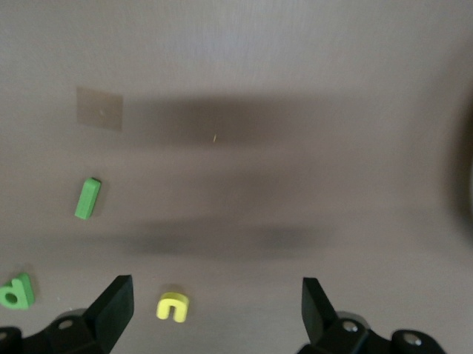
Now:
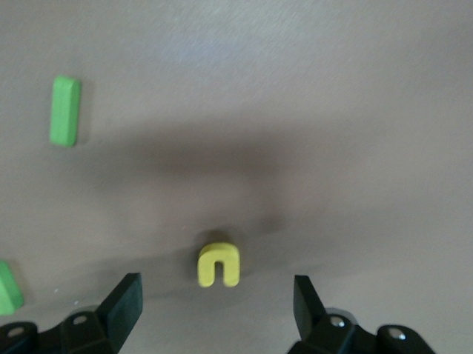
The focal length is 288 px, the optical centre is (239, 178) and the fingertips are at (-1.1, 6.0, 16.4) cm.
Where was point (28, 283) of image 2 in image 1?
[39, 286]
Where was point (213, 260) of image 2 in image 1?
[169, 304]
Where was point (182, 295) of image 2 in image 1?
[144, 321]
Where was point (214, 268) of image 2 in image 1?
[169, 309]
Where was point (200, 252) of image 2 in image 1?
[161, 297]
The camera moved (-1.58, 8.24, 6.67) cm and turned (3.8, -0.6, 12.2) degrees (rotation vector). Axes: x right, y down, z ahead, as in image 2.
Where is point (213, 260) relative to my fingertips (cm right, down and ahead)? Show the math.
In image 1: (169, 304)
Lens distortion: small
With the camera's turn undone = (169, 304) rotated by (-3.8, 0.6, -12.2) degrees = (201, 339)
Parallax in y = 339 - 260 = 79 px
Pixels from centre = 339 - 178 = 161 px
Depth = (focal length * move down - pixels from centre * move ahead) / parallax = (288 * 8.24 - 161 * 6.67) / 79 = (2373.12 - 1073.87) / 79 = 1299.25 / 79 = 16.4 cm
Right of the camera = (x - centre x) * depth / focal length = (213 - 239) * 16.4 / 288 = -1.5 cm
Down from the camera = (y - centre y) * depth / focal length = (260 - 178) * 16.4 / 288 = 4.7 cm
Offset = (right, down, depth) - fingertips = (-1.5, 4.7, 16.4) - (-1.1, 6.0, 16.4) = (-0.4, -1.3, 0.0) cm
Between the fingers? maybe
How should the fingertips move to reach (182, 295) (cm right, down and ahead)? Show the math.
In image 1: (144, 321)
Lens distortion: small
With the camera's turn undone = (144, 321) rotated by (-3.8, 0.6, -12.2) degrees = (179, 363)
Parallax in y = 363 - 295 = 68 px
Pixels from centre = 363 - 178 = 185 px
Depth = (focal length * move down - pixels from centre * move ahead) / parallax = (288 * 8.24 - 185 * 6.67) / 68 = (2373.12 - 1233.95) / 68 = 1139.17 / 68 = 16.8 cm
Right of the camera = (x - centre x) * depth / focal length = (182 - 239) * 16.8 / 288 = -3.3 cm
Down from the camera = (y - centre y) * depth / focal length = (295 - 178) * 16.8 / 288 = 6.8 cm
Offset = (right, down, depth) - fingertips = (-3.3, 6.8, 16.8) - (-1.1, 6.0, 16.4) = (-2.2, 0.8, 0.4) cm
Between the fingers? maybe
